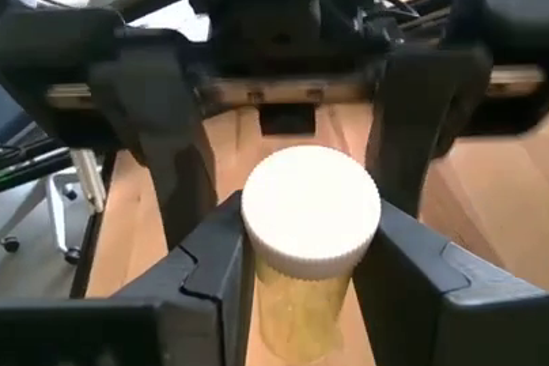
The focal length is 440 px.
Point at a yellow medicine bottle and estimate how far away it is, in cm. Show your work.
Location: (310, 192)
Edges: (256, 261), (369, 244)
Apparent size = sqrt((369 - 256)^2 + (261 - 244)^2) = 114 px
Real size: about 2.1 cm
Distance = focal length * real size / apparent size = 440 * 2.1 / 114 = 8.1 cm
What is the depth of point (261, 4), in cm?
13.3
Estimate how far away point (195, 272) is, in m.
0.065
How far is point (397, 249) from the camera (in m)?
0.073
